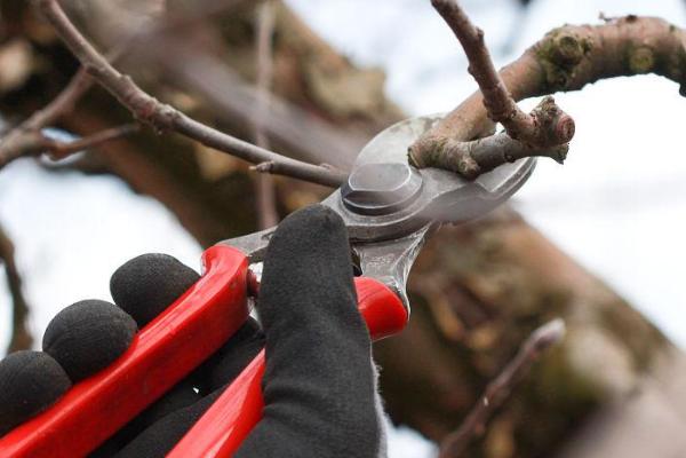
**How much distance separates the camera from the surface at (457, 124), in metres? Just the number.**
0.504

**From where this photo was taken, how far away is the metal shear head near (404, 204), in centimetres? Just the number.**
49.4

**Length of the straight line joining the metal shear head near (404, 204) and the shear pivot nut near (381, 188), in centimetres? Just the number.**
0.8

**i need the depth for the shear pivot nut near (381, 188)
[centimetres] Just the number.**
49.5

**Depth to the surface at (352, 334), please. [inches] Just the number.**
17.4

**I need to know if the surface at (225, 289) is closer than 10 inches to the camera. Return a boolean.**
false

